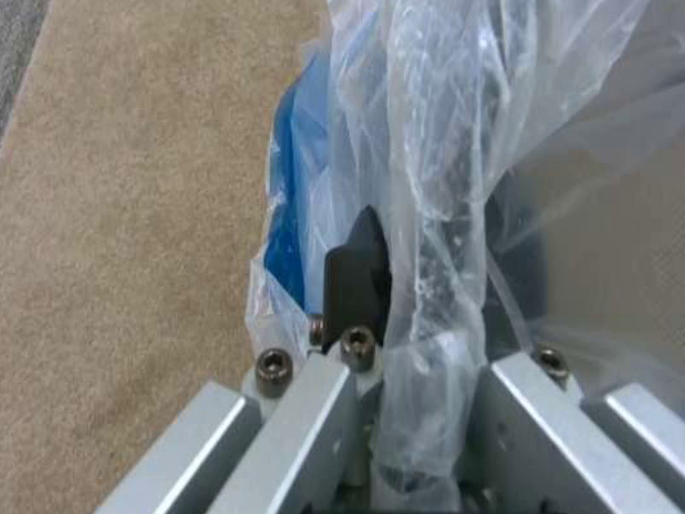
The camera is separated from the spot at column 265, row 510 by 2.5 in.
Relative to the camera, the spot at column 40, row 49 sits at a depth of 19.2 in.
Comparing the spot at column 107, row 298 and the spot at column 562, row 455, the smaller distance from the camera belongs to the spot at column 562, row 455.
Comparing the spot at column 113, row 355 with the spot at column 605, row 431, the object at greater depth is the spot at column 113, row 355.
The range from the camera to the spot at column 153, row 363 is 15.3 in.
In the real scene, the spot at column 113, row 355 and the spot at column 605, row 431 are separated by 16.1 in, point to point.
